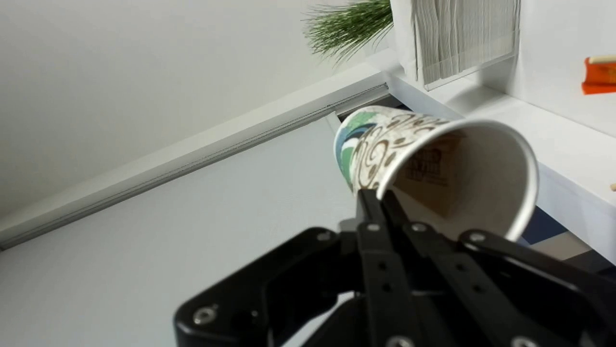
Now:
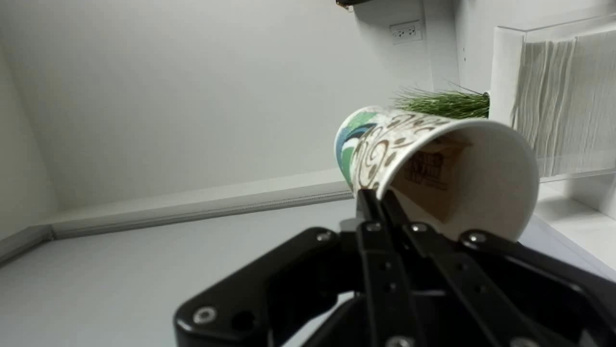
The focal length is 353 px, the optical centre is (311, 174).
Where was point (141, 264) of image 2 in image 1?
[102, 251]
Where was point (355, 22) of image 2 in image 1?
out of view
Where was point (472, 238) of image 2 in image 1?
on the gripper
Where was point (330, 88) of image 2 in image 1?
[241, 19]
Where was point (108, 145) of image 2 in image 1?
[19, 139]
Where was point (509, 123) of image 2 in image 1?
[412, 31]
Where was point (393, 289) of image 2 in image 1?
on the gripper
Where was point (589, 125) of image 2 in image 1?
[484, 15]
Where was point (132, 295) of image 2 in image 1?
[101, 283]
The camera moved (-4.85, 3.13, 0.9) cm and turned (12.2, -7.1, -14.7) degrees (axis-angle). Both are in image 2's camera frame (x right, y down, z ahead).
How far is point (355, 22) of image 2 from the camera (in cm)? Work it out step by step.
Match in image 1: out of view, so can't triangulate
Depth ≈ 127.5 cm
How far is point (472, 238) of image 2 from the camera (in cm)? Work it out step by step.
Match in image 1: it moves with the camera, so can't triangulate
Depth ≈ 11.9 cm
